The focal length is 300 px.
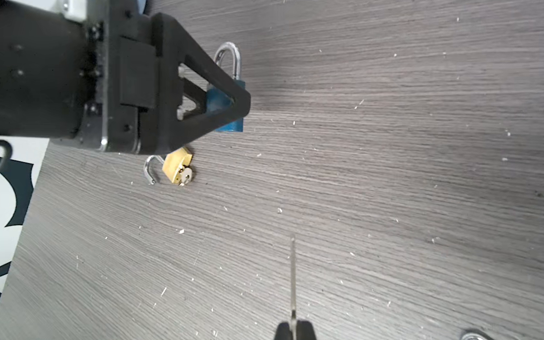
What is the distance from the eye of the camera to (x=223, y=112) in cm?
19.8

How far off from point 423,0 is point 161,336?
35.7 centimetres

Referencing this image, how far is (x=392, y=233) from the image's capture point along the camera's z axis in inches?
7.72

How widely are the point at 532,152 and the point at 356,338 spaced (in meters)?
0.15

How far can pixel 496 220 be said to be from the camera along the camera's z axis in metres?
0.16

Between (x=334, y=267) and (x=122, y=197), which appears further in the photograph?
(x=122, y=197)

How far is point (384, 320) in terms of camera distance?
0.19 metres

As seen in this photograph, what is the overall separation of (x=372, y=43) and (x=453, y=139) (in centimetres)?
9.6

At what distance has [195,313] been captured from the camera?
11.22 inches

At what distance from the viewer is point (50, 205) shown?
511 millimetres

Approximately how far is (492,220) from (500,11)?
4.98 inches

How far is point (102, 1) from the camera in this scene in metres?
0.13

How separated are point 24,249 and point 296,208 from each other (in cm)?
52.5

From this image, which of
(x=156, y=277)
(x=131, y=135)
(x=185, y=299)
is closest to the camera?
(x=131, y=135)

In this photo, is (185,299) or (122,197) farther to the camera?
(122,197)

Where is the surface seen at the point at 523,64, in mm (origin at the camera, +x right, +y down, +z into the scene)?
(152, -60, 170)

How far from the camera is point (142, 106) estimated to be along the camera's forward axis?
14.3cm

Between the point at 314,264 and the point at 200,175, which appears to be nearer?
the point at 314,264

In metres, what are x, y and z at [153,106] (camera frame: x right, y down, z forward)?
(-0.055, -0.028, 0.147)

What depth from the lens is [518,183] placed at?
161 millimetres

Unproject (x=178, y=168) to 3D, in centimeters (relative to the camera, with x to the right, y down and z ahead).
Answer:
(-9.6, -0.2, 32.5)

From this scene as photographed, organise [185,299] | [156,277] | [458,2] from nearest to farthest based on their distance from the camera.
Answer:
[458,2]
[185,299]
[156,277]
